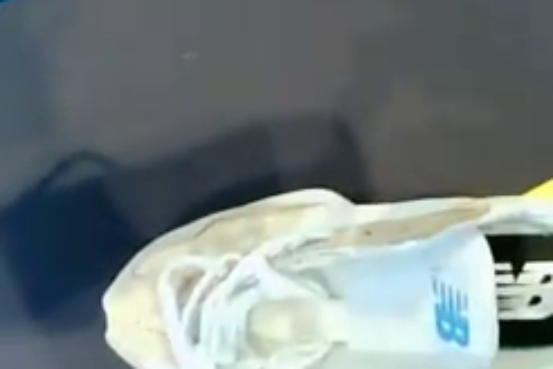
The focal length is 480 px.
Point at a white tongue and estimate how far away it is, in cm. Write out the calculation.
Location: (408, 316)
Edges: (251, 321), (495, 301)
Size in the image = sqrt((495 - 251)^2 + (321 - 301)^2) = 245 px
True size ≈ 9.9 cm
Depth = focal length * true size / size in the image = 480 * 9.9 / 245 = 19.4 cm
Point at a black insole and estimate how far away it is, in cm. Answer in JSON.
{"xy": [547, 275], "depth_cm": 22.7}
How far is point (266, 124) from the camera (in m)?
0.29
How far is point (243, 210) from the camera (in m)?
0.26
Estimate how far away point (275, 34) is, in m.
0.29
